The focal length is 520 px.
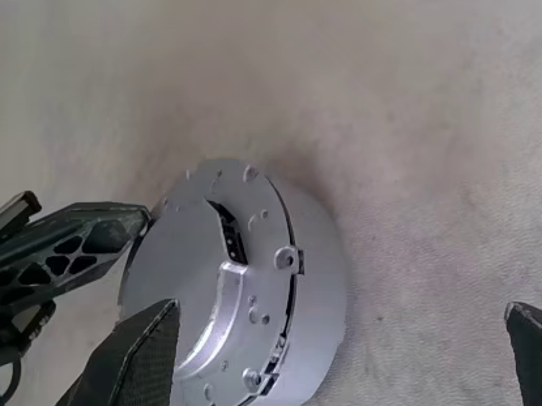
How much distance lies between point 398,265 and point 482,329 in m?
0.03

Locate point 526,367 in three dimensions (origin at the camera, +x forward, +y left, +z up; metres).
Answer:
(0.088, -0.046, -0.029)

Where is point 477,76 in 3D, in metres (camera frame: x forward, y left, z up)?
(0.160, -0.063, 0.039)

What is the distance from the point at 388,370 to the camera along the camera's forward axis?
0.502 feet

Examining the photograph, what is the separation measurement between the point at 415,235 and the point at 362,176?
0.03 metres

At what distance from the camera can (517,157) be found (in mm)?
144

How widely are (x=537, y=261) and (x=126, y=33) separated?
29.3 cm

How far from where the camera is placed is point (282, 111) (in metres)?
0.22

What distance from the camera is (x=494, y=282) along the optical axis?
0.14 metres

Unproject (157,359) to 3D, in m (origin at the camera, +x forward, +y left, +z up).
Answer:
(0.088, 0.019, -0.027)

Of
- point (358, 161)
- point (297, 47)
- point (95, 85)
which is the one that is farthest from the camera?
point (95, 85)

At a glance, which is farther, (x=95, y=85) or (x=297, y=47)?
(x=95, y=85)

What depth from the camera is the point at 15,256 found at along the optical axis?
186 millimetres

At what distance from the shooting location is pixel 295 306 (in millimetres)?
144

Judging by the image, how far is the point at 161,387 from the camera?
0.09 m

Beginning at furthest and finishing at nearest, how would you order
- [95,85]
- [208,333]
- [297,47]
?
[95,85], [297,47], [208,333]

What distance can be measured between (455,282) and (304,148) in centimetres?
8.1

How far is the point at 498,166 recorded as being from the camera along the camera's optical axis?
0.485 ft

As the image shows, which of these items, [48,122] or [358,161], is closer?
[358,161]

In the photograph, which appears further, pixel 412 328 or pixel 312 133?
pixel 312 133

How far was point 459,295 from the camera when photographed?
0.15 meters

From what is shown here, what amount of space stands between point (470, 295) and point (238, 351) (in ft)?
0.23
